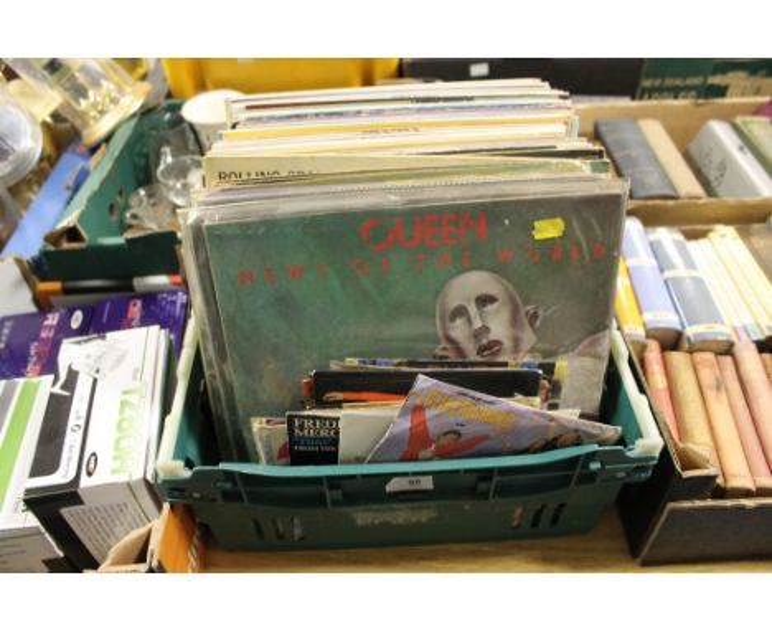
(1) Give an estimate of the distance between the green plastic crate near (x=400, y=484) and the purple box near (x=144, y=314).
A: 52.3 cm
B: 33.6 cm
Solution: B
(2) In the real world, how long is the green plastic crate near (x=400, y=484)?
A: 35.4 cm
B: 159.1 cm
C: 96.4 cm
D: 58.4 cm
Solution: A
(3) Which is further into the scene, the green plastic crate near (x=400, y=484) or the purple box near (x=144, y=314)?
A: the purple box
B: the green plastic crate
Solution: A
